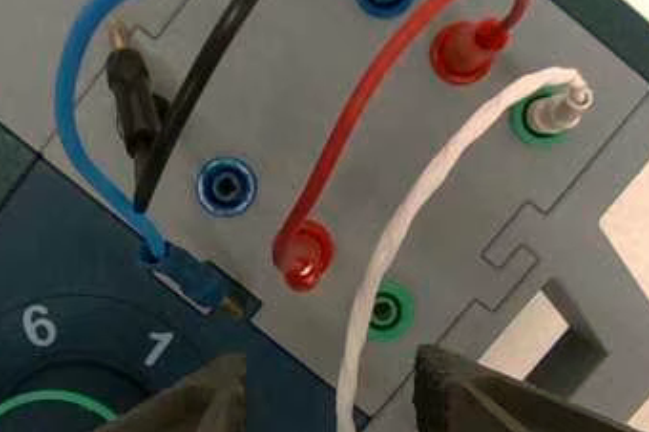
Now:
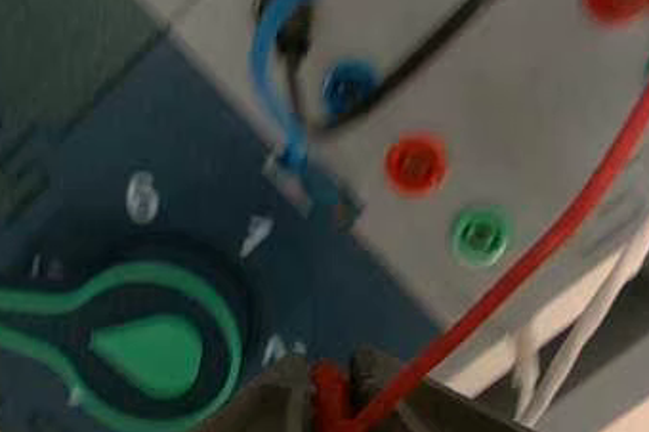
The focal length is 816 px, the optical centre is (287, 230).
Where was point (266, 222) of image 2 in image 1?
[166, 336]
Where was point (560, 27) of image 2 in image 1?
[419, 97]
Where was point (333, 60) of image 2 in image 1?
[201, 160]
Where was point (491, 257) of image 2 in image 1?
[397, 333]
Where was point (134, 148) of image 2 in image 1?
[23, 276]
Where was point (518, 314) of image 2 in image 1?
hidden
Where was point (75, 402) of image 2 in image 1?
out of view
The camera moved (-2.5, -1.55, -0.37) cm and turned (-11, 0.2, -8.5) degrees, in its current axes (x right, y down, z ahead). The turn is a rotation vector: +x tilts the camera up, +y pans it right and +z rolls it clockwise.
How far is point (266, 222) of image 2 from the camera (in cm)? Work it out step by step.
Same point in image 1: (166, 336)
Lens distortion: small
Corrected for the turn = (166, 336) rotated by (11, -0.2, 8.5) degrees = (161, 160)
Shift in x = 161 - 266 = -105 px
Pixels from centre = 161 - 287 = -126 px
Depth = (focal length * move right - pixels from centre * move ahead) / shift = (816 * (-2.5) - (-126) * (-0.37)) / (-105) = (-2040 - 46.62) / (-105) = -2086.62 / (-105) = 19.9 cm
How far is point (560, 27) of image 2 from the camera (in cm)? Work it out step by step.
Same point in image 1: (419, 97)
Lens distortion: small
Corrected for the turn = (419, 97) rotated by (11, -0.2, 8.5) degrees = (454, -48)
Shift in x = 454 - 560 = -106 px
Pixels from centre = 454 - 287 = 167 px
Depth = (focal length * move right - pixels from centre * move ahead) / shift = (816 * (-2.5) - 167 * (-0.37)) / (-106) = (-2040 - (-61.79)) / (-106) = -1978.21 / (-106) = 18.7 cm
